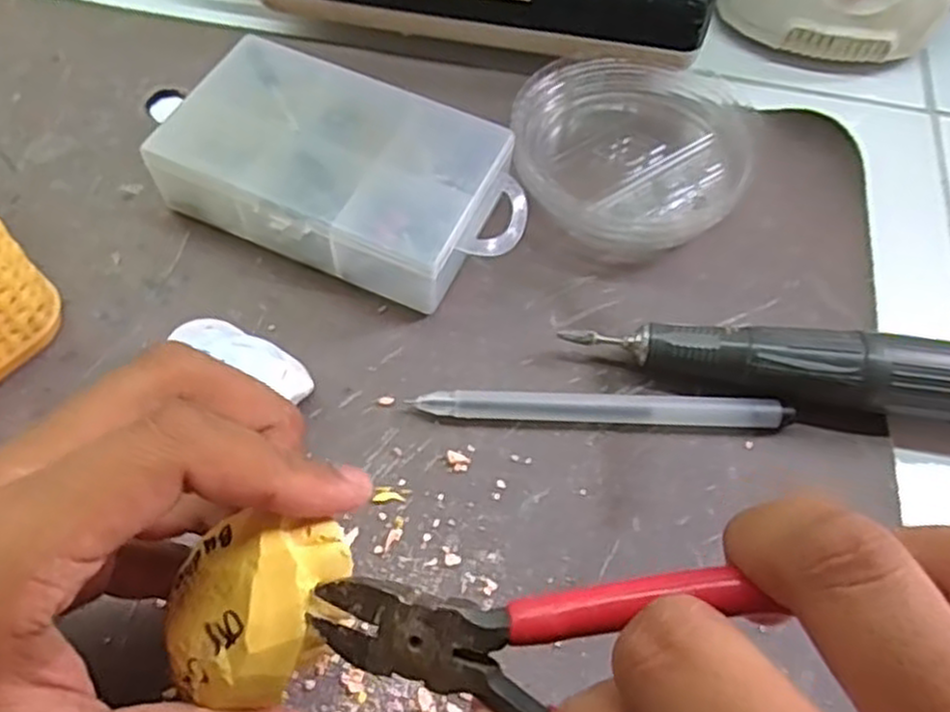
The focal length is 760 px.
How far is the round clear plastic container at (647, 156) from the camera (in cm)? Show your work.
Edge pixels: (513, 156), (753, 156)
Actual size across the view ~ 9.6 cm
Size in the image = 753 - 513 = 240 px
Distance = focal length * actual size / size in the image = 760 * 9.6 / 240 = 30.4 cm
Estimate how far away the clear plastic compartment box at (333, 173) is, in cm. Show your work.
Edge pixels: (177, 105), (516, 243)
Actual size across the view ~ 13.7 cm
Size in the image = sqrt((516 - 177)**2 + (243 - 105)**2) = 366 px
Distance = focal length * actual size / size in the image = 760 * 13.7 / 366 = 28.4 cm
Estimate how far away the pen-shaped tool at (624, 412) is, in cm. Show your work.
Edge pixels: (406, 402), (792, 416)
Actual size across the view ~ 13.2 cm
Size in the image = sqrt((792 - 406)**2 + (416 - 402)**2) = 386 px
Distance = focal length * actual size / size in the image = 760 * 13.2 / 386 = 26.0 cm
